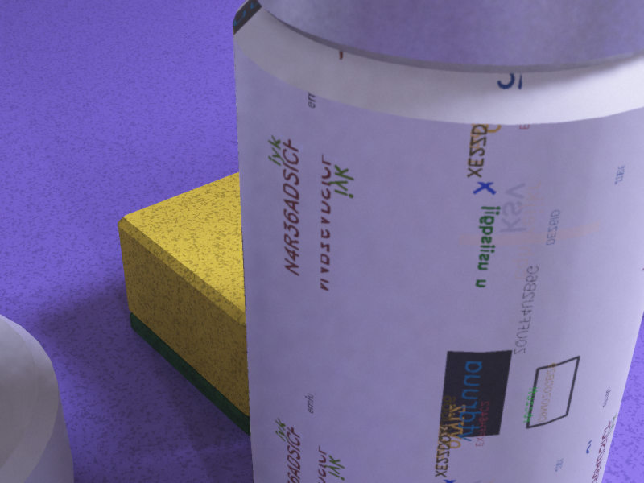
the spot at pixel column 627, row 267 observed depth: 15 centimeters
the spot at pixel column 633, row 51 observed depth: 13 centimeters
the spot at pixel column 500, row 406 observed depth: 15 centimeters
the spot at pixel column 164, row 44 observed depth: 49 centimeters
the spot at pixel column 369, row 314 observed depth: 14 centimeters
